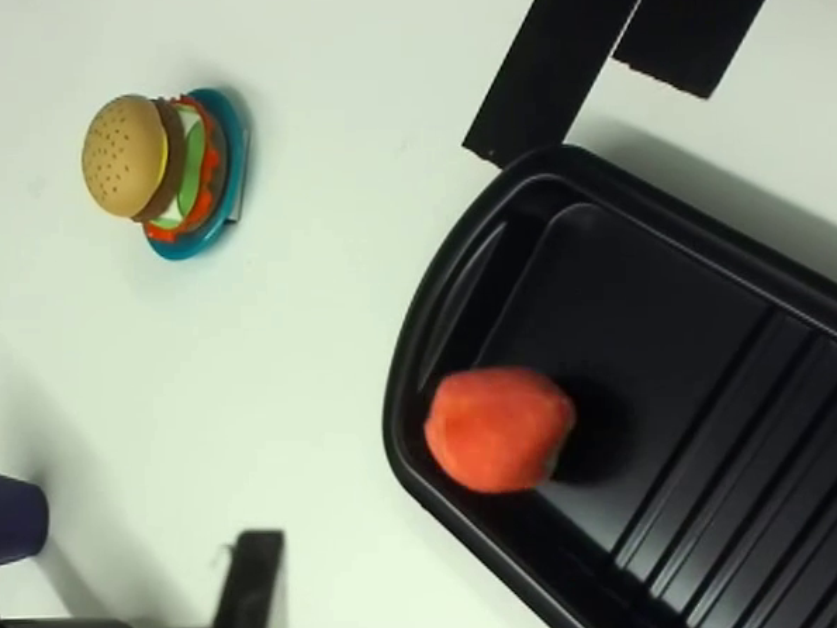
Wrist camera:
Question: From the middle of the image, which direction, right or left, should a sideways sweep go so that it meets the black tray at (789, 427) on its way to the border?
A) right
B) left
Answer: A

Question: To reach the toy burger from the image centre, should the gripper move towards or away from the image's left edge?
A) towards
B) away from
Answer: A

